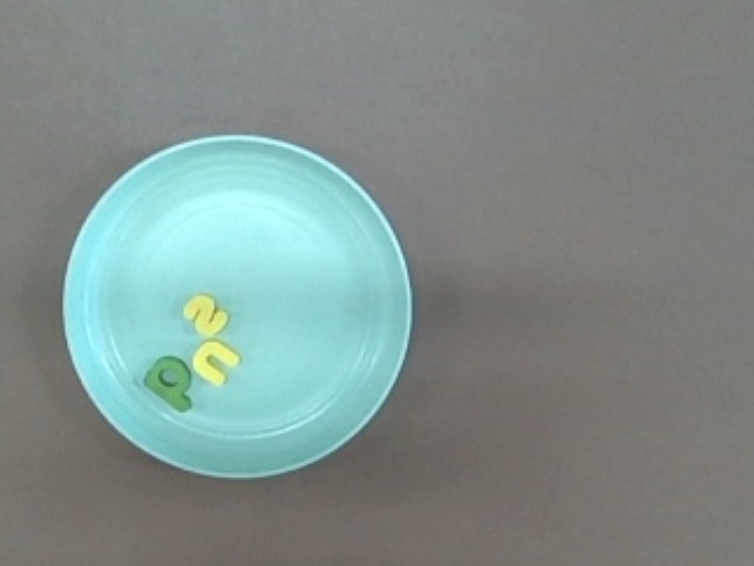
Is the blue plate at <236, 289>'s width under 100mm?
No
